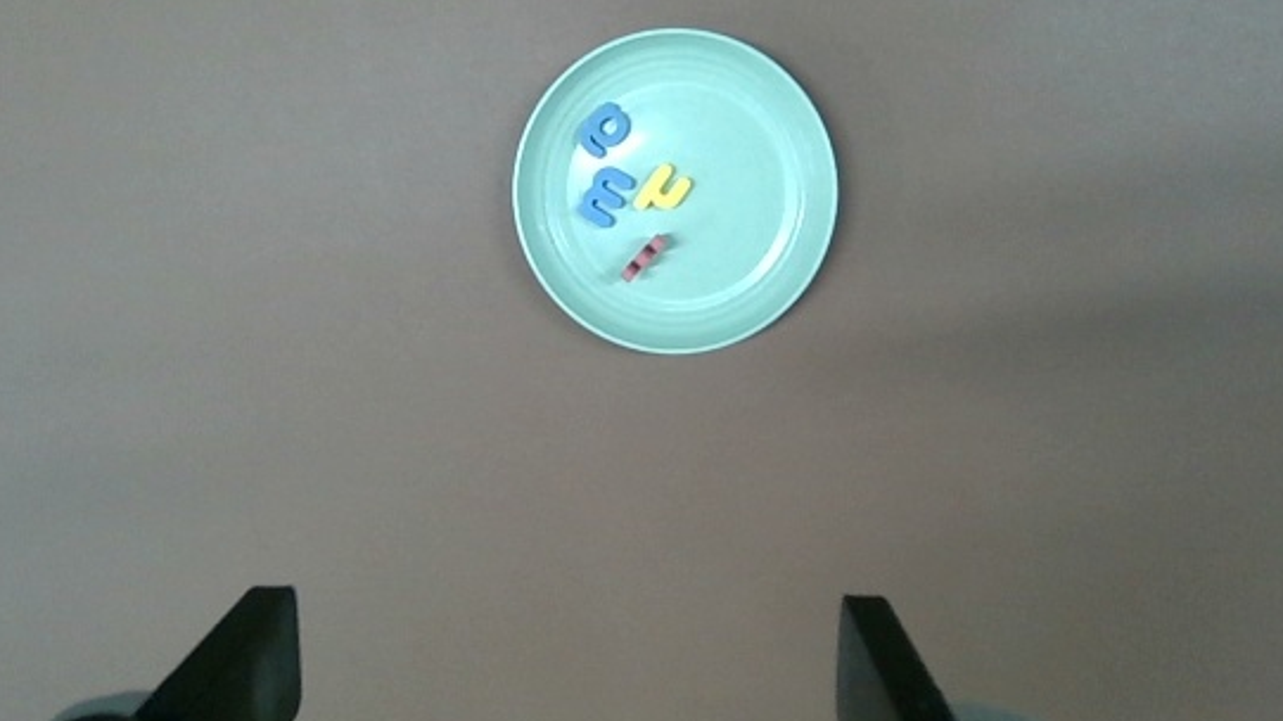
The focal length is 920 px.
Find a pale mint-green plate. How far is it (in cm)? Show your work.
Position in the image: (776, 117)
Endpoints: (513, 192), (838, 192)
Span in pixels = 838 − 513 = 325 px
Physical span ≈ 20.0 cm
Distance from the camera = focal length × physical span ÷ span in pixels = 920 × 20.0 ÷ 325 = 56.6 cm
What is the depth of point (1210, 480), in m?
0.582
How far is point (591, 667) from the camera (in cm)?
64.3
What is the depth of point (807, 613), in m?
0.622
